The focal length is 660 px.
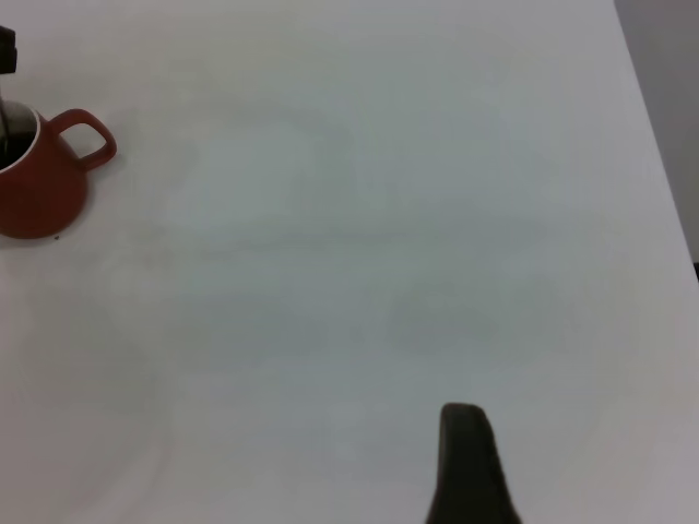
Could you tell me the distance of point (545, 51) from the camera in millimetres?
660

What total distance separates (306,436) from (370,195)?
21.7 cm

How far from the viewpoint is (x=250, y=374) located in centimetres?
50.7

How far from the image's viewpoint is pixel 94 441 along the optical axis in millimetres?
486

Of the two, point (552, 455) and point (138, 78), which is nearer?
point (552, 455)

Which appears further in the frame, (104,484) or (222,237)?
(222,237)

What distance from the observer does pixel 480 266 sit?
1.791ft

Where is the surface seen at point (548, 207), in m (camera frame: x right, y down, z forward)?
(0.176, -0.051, 0.572)

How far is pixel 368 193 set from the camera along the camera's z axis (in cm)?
58.5

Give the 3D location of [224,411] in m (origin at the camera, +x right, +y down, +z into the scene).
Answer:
(-0.088, 0.106, 0.494)

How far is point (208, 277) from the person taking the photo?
549 mm

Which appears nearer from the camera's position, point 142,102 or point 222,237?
point 222,237

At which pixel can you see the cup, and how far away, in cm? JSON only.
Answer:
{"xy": [44, 192], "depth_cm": 53.6}

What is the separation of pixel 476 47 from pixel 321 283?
30.3 cm

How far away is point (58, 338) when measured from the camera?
52.7cm

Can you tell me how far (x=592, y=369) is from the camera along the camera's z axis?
50.1cm

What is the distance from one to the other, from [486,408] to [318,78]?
35.8 centimetres

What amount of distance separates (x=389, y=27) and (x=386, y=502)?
467 millimetres
